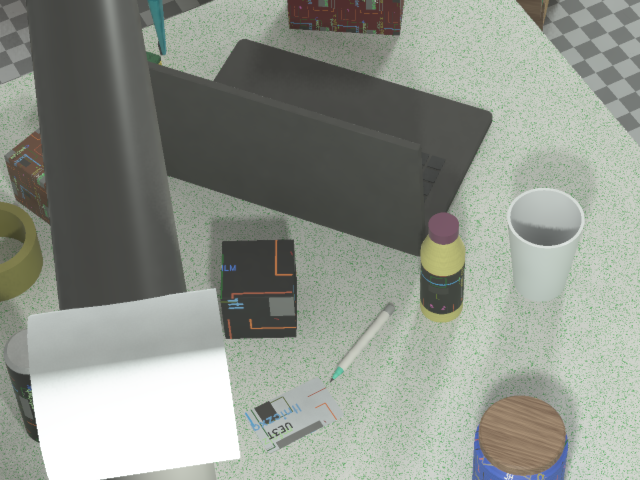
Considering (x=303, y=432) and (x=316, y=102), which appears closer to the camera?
(x=303, y=432)

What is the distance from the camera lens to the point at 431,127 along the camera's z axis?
202.4 centimetres

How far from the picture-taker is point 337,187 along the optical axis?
187.8cm

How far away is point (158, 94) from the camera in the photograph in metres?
1.872

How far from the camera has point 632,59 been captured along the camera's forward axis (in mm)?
3150

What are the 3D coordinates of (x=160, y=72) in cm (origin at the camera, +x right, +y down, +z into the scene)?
(-16.0, -16.8, 183.5)

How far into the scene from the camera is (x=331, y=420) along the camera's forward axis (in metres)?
1.810

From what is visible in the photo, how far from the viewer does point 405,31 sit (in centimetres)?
213.1

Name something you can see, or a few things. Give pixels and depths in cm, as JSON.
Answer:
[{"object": "jar", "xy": [520, 441], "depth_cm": 166.2}, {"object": "cup", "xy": [543, 228], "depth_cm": 188.3}]

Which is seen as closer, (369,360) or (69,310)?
(69,310)

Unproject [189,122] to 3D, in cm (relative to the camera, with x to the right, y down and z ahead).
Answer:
(-13.5, -12.1, 189.3)

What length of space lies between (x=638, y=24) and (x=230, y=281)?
1.571 m

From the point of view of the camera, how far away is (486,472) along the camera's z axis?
1.674 m

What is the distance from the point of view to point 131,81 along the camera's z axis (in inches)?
44.86

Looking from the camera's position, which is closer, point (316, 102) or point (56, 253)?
point (56, 253)

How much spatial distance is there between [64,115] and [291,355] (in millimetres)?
779

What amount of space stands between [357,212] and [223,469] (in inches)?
12.20

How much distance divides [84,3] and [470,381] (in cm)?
78.1
